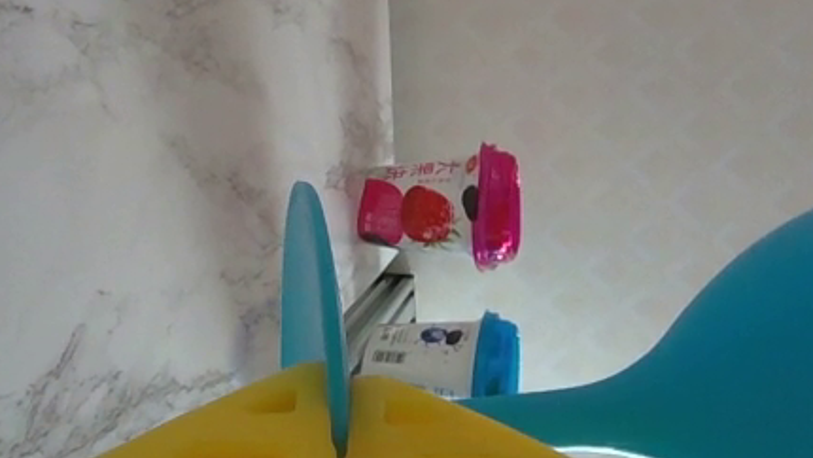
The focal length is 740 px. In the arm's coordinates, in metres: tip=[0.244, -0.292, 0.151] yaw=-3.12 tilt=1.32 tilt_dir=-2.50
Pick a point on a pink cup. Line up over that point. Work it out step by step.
Pink cup: at (452, 205)
Going straight down, the gripper lands: left of the image
Offset right in the image ~ 0.441 m
Offset up in the image ~ 0.051 m
Image right, in the arm's axes = (cos(yaw), sin(yaw)) = (cos(-3.12), sin(-3.12)) = (-1.000, -0.022)
Image up, in the arm's axes = (-sin(yaw), cos(yaw)) = (0.022, -1.000)
Move = offset right * image right + offset up * image up = 0.441 * (-1.000, -0.022) + 0.051 * (0.022, -1.000) = (-0.440, -0.061) m
Target = tip + move = (0.244, -0.292) + (-0.440, -0.061) = (-0.196, -0.353) m
Distance to move = sqrt((-0.440)**2 + (-0.061)**2) = 0.444 m
Lined up to begin with (within 0.02 m)? 0.444 >= 0.02, so no
